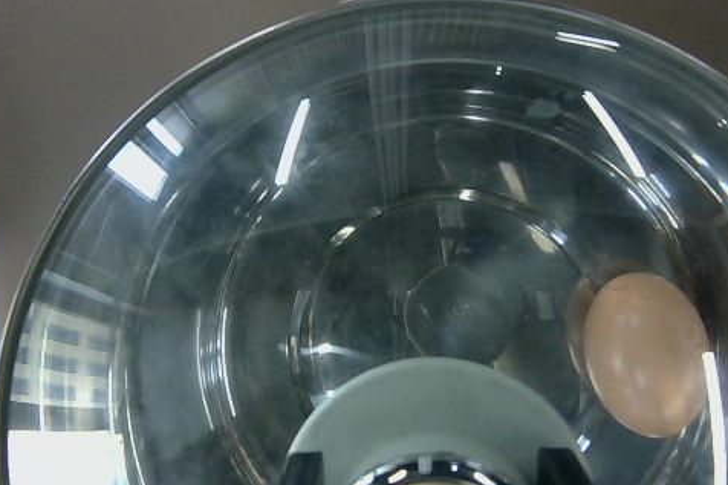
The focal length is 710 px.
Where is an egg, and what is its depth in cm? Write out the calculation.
Position in the image: (644, 337)
Endpoints: (646, 273), (646, 435)
Apparent size = 435 − 273 = 162 px
Physical size ≈ 5.6 cm
Distance from the camera = focal length × physical size / apparent size = 710 × 5.6 / 162 = 24.5 cm
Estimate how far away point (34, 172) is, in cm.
35.6
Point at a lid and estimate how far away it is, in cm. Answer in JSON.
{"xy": [505, 182], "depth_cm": 27.7}
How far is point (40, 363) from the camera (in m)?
0.203
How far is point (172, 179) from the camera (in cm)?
21.7
